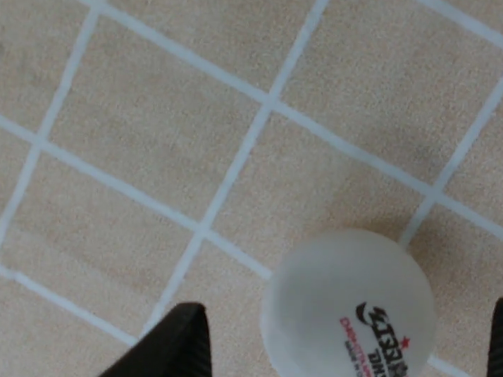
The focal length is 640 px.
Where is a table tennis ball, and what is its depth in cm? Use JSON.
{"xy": [347, 303], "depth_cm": 13.0}
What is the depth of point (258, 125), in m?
0.161
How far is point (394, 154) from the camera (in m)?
0.159
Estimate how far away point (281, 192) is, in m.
0.164
